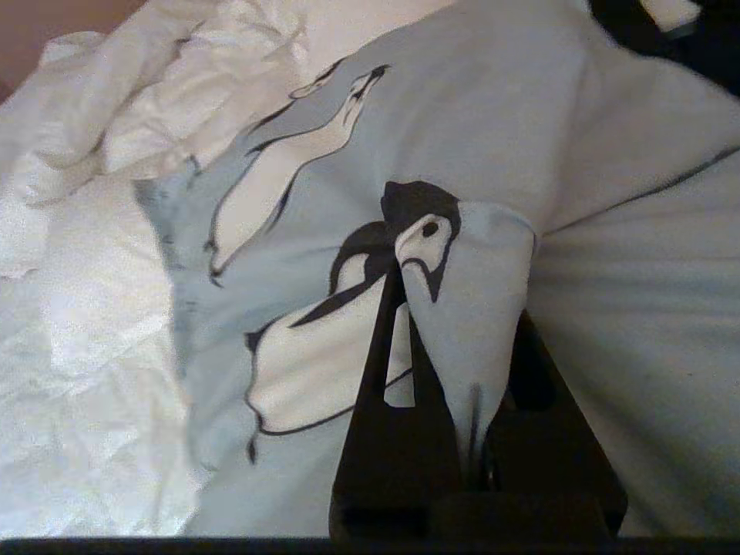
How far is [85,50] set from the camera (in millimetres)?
1345

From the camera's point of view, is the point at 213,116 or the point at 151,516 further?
the point at 213,116

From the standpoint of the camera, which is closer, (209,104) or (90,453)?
(90,453)

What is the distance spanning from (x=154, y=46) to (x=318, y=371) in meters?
1.465

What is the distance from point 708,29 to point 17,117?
141.7cm

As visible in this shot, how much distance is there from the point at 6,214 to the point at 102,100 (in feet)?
1.105

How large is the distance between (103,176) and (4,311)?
1.488 feet

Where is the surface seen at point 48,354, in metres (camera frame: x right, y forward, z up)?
(-0.704, 1.158, -0.171)

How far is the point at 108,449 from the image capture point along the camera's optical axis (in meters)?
0.910

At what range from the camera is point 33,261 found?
1.215 metres

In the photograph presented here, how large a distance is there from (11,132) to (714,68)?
142.6 centimetres

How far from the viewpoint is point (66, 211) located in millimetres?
1182

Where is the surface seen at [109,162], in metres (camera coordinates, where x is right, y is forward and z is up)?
(-0.623, 1.256, 0.277)

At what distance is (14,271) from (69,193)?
232 mm

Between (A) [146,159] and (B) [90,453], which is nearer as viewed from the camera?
(B) [90,453]

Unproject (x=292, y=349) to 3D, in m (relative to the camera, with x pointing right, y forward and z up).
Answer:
(-0.018, 0.118, -0.017)

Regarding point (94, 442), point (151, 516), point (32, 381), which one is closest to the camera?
point (151, 516)

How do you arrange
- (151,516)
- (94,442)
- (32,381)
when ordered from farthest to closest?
(32,381) → (94,442) → (151,516)

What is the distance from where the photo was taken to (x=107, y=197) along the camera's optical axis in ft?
3.496

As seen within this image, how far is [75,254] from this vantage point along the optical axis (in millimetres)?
1015

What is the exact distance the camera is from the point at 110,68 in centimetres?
124.9

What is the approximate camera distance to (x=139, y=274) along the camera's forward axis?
92.8 centimetres

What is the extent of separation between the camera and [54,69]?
1310 millimetres
